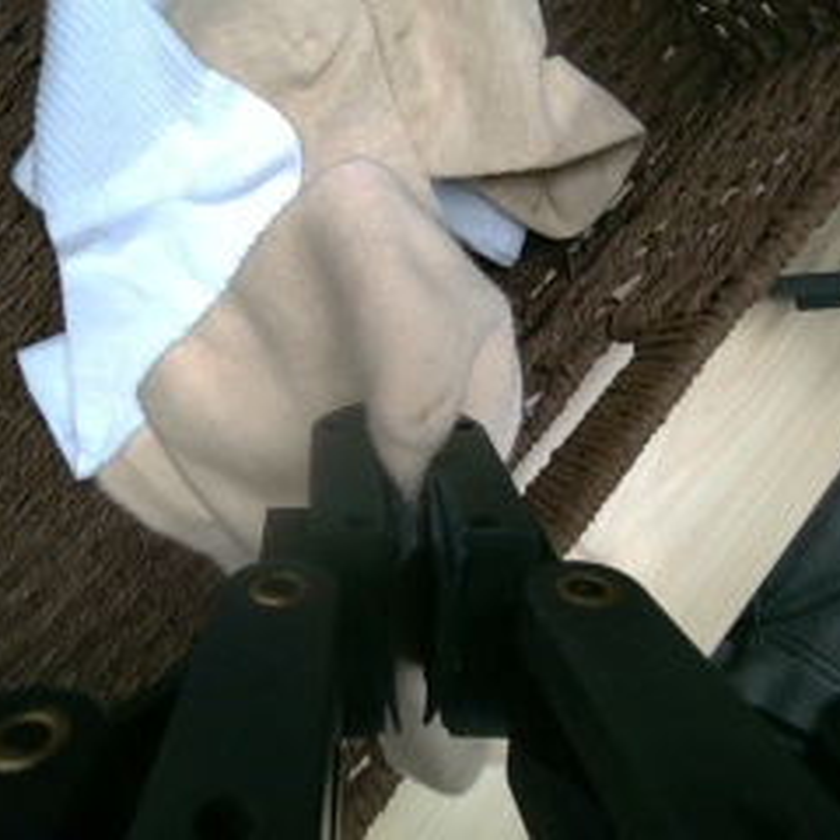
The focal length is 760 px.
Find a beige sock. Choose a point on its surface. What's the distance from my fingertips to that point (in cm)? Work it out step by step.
Where the fingertips would meet: at (383, 470), depth ~ 11.4 cm
Beige sock: at (516, 127), depth ~ 26.1 cm
Forward = object depth - fingertip depth = 26.1 - 11.4 = 14.7 cm
Right of the fingertips ~ 5.8 cm
Down from the fingertips ~ -10.8 cm
Total distance = sqrt(forward**2 + right**2 + down**2) = sqrt(14.7**2 + 5.8**2 + (-10.8)**2) = 19.1 cm
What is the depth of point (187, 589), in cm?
27.3
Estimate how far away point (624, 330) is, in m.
0.232
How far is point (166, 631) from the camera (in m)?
0.272
